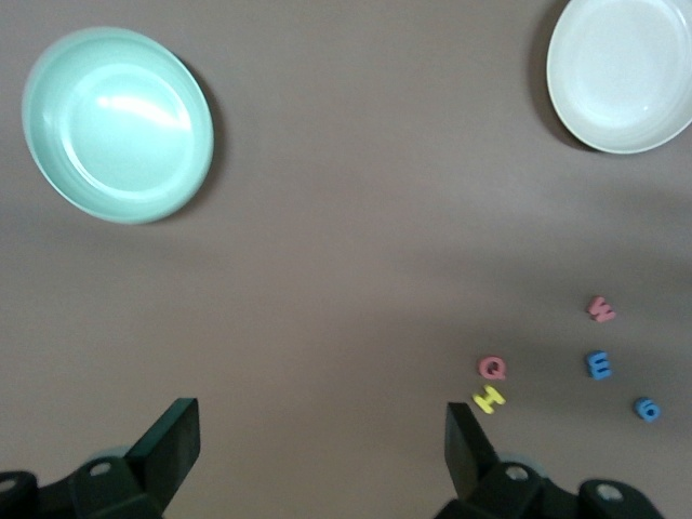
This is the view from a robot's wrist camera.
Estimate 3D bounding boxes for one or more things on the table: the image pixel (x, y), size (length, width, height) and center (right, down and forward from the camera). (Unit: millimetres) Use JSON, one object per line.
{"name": "mint green plate", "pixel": [117, 124], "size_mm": [200, 193, 23], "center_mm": [-249, -143, 469]}

